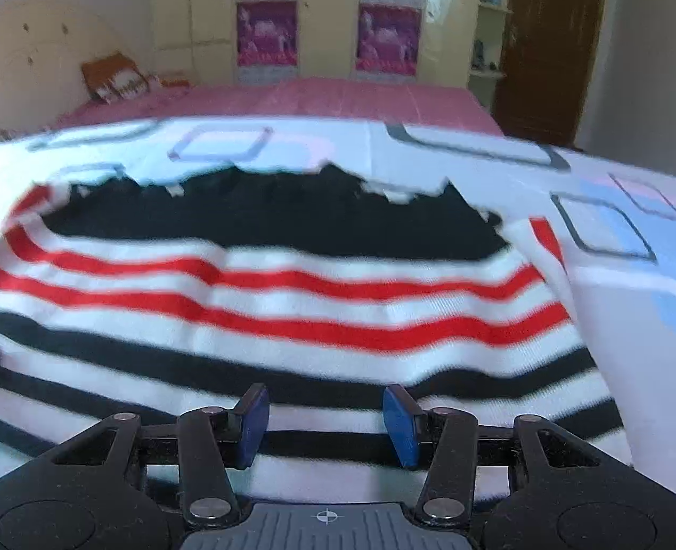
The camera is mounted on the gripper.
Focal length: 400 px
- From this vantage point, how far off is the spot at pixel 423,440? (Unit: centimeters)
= 9.2
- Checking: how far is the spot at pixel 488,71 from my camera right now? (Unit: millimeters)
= 2330
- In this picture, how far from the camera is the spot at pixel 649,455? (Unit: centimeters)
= 14.5
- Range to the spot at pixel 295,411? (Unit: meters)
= 0.165
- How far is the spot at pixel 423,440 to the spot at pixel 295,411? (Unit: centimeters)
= 8.5
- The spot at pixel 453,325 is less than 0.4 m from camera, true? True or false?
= True.
